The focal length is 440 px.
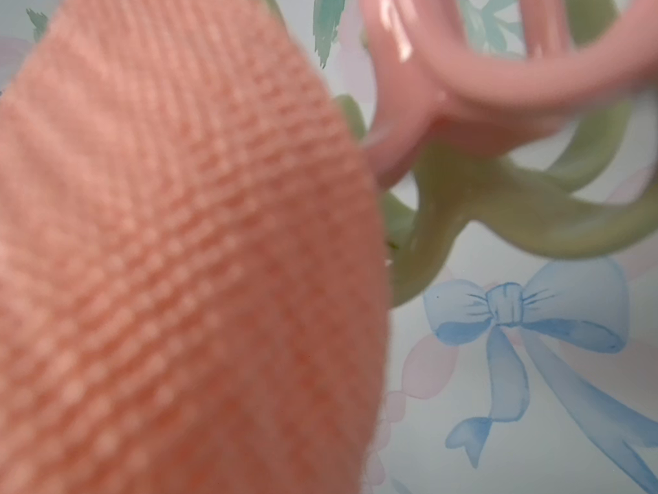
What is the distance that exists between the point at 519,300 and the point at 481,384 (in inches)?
3.07

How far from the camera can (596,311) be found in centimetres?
29.6

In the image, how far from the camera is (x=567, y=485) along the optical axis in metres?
0.331

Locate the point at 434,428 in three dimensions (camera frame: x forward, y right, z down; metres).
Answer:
(0.412, 0.096, 0.160)

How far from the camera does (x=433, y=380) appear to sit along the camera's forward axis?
400mm

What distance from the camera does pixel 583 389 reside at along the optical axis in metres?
0.310

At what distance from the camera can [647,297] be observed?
277 millimetres

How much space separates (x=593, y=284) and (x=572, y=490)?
147 mm

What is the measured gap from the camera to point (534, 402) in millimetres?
337

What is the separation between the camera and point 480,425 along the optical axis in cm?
37.5

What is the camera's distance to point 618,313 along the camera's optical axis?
0.289 meters

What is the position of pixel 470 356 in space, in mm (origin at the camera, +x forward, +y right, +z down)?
(368, 111, 85)

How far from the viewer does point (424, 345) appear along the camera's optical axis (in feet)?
1.310

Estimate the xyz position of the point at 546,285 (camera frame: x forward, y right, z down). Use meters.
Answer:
(0.315, 0.140, 0.026)

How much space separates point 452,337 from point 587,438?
0.108 metres
